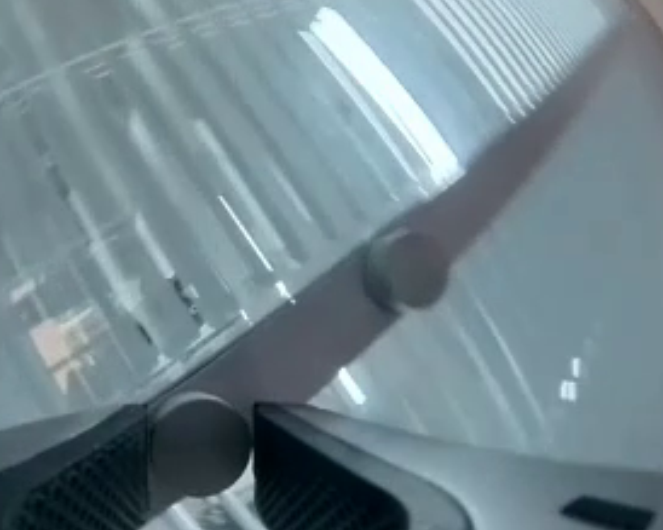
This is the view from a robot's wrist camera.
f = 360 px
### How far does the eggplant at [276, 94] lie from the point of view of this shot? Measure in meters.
I can't answer that: there isn't an eggplant in the photo.

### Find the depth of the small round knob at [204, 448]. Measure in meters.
It's about 0.10 metres away.

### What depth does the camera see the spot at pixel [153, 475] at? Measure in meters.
I'd say 0.09 metres.

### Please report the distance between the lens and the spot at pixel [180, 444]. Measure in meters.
About 0.10 metres.

